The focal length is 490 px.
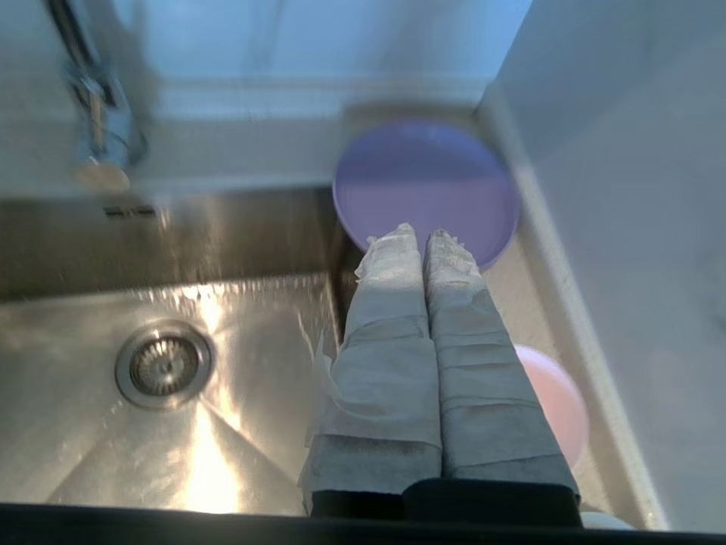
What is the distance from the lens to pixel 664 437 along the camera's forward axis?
1.280 feet

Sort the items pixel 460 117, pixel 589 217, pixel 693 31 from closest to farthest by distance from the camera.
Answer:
1. pixel 693 31
2. pixel 589 217
3. pixel 460 117

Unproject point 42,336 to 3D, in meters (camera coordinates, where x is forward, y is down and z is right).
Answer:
(0.647, 0.085, -0.426)

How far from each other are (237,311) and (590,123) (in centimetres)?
51.5

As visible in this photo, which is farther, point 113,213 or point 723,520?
point 113,213

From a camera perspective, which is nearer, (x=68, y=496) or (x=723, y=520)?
(x=723, y=520)

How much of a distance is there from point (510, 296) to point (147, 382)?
1.563 ft

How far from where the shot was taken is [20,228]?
528 mm

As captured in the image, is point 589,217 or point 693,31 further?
point 589,217

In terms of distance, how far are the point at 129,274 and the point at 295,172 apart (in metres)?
0.273

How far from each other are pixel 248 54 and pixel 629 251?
1.391 feet

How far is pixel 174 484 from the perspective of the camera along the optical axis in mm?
596

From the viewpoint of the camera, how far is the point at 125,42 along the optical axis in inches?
18.70

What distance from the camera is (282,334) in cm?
70.7

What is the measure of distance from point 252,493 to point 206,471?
64 mm

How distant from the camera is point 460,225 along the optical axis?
1.778ft

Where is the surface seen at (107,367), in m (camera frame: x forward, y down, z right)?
(0.645, 0.126, -0.340)

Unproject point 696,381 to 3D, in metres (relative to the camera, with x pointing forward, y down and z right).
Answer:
(0.355, 0.082, 0.250)

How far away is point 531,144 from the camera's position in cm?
54.3

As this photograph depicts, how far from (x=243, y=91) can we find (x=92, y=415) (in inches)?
17.42

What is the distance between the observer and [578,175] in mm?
466

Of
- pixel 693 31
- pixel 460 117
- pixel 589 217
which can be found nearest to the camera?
pixel 693 31

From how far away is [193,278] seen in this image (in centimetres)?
68.8
